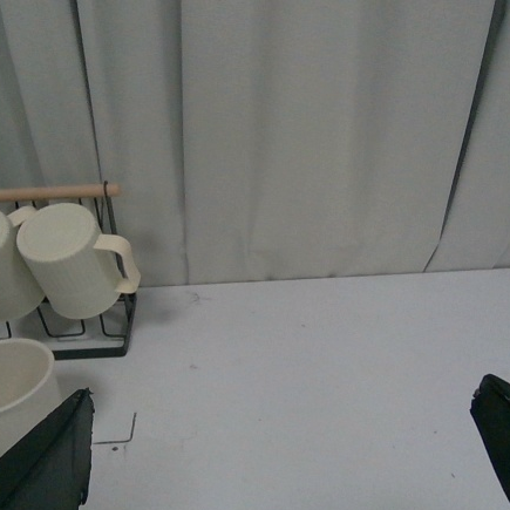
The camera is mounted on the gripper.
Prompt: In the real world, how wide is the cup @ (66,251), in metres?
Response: I'd put it at 0.085 metres.

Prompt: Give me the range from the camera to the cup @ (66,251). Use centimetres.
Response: Somewhere near 42.0 centimetres.

